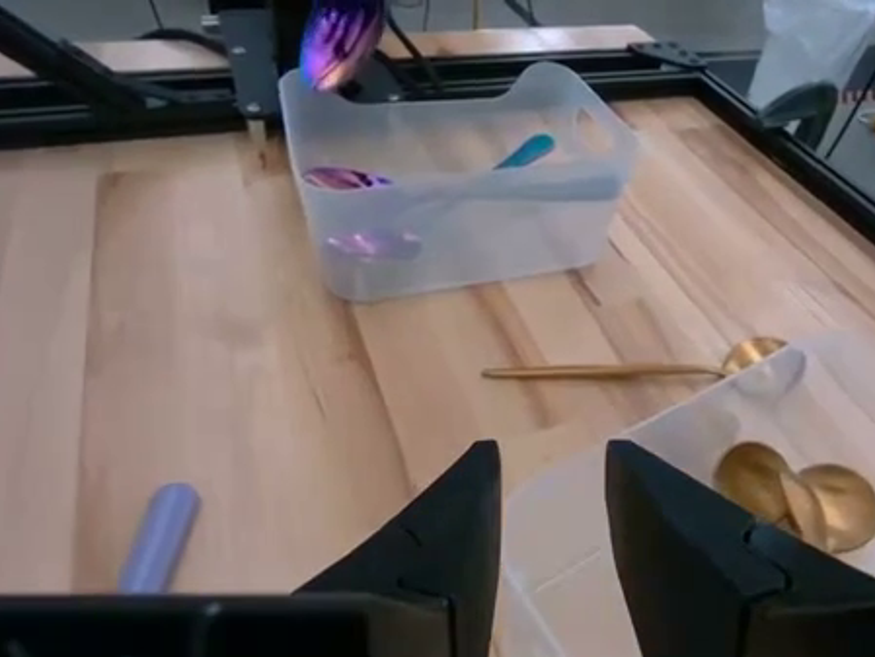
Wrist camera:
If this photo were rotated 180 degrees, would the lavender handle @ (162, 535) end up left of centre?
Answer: no
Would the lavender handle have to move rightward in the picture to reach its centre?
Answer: yes
